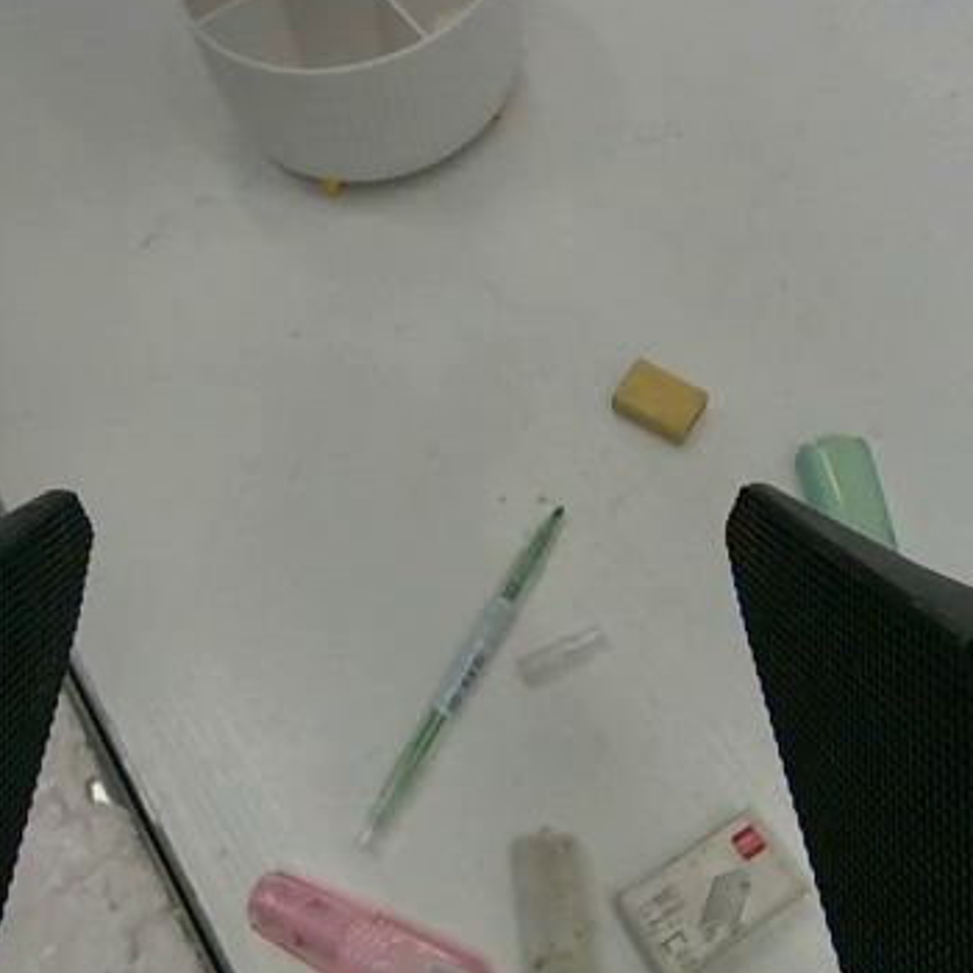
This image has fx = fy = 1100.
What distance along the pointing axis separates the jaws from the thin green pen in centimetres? 10.8
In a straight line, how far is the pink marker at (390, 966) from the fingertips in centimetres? 27.5
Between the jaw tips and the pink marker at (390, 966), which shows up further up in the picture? the jaw tips
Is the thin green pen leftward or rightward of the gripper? right
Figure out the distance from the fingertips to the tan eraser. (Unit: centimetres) 30.4
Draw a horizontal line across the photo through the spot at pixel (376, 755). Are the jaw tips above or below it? above
